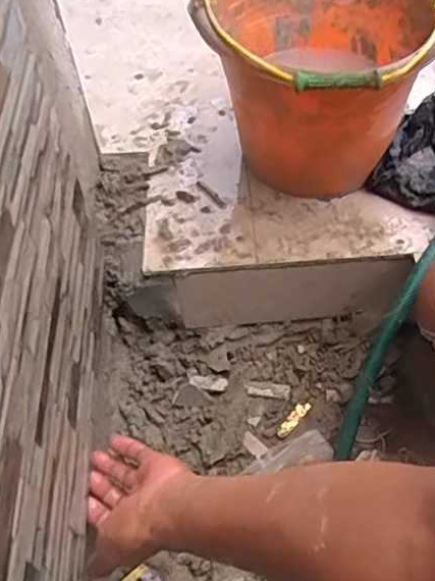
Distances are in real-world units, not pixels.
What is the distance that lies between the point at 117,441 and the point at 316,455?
24.8 centimetres

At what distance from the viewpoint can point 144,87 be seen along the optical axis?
92.2cm

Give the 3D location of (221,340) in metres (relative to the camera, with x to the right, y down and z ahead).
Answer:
(0.008, 0.066, 0.769)

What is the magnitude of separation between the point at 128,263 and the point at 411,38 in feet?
1.397

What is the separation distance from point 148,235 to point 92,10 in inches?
19.96

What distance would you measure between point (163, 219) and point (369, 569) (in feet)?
1.751

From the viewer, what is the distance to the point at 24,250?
0.460 m

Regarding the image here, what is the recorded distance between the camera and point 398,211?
724mm

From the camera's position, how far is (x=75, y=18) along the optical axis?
3.393 ft

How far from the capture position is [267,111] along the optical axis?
65.2 centimetres

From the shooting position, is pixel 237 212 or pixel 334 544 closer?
pixel 334 544

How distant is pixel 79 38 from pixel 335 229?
53.7cm

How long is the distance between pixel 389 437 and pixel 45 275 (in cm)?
44.3

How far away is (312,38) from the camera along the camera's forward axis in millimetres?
811

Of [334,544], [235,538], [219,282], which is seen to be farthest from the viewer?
[219,282]

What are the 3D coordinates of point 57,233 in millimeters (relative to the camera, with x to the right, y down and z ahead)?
(-131, -45, 545)

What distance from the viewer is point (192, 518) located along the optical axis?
41.8 cm

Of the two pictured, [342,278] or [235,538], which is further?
[342,278]

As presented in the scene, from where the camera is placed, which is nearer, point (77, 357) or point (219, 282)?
point (77, 357)

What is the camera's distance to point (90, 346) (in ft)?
1.990

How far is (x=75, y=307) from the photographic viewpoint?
57.3 cm

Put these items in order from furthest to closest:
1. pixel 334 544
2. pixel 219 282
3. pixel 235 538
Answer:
pixel 219 282 → pixel 235 538 → pixel 334 544

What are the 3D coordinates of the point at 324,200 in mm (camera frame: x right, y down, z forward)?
(134, -109, 747)
